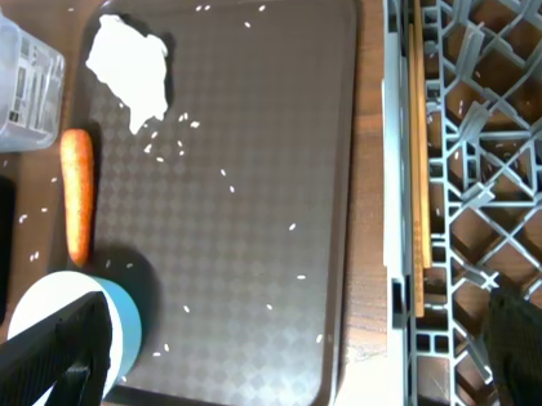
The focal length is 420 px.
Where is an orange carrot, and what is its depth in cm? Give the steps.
Position in the image: (76, 143)
Edge pixels: (74, 129), (85, 264)
Size in the image = √((85 - 74)² + (264 - 129)²) = 135 px
True size ≈ 13.5 cm
Distance from the camera = focal length × true size / size in the image = 420 × 13.5 / 135 = 42.0 cm
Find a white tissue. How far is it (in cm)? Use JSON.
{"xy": [125, 62], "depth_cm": 43.7}
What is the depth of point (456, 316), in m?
0.32
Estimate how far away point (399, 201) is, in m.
0.26
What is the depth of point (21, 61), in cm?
40.5
